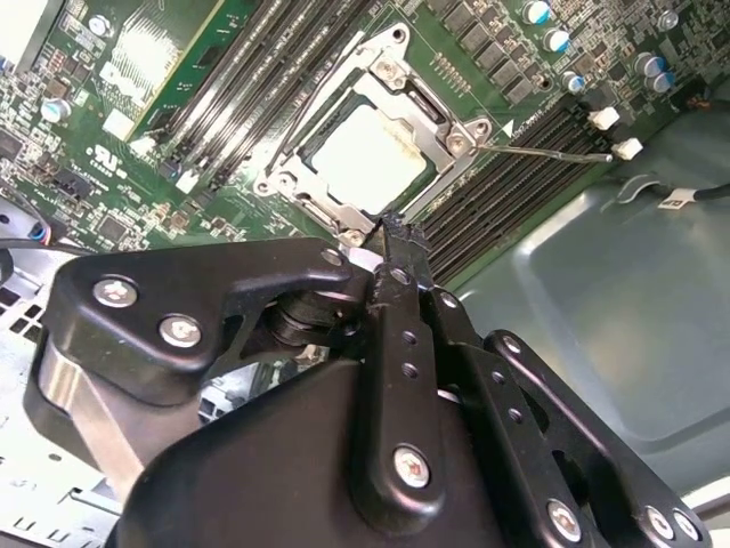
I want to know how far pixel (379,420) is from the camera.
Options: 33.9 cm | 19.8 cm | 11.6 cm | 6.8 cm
6.8 cm

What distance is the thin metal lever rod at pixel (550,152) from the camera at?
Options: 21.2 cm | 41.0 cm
21.2 cm

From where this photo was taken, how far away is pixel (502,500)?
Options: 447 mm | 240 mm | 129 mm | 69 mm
69 mm

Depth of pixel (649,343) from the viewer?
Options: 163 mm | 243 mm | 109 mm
163 mm

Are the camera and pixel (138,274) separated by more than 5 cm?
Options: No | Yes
Yes

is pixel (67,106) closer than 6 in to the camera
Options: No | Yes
No

